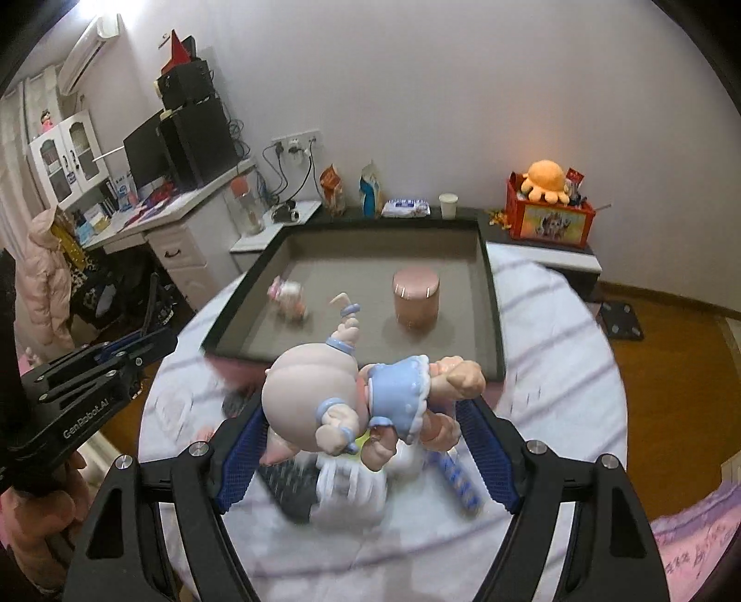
1. Suppose a depth sensor read the rose-gold cylinder at pixel column 415, row 285 as exactly as far away as the doll at pixel column 320, row 402, and the reading for the doll at pixel column 320, row 402 was accurate. Was the reading for the rose-gold cylinder at pixel column 415, row 285 too high or too low?
Too low
2. If the screen darkens row by row starting at the bottom, which of the doll at pixel column 320, row 402 or the rose-gold cylinder at pixel column 415, row 285 goes dark first?
The doll
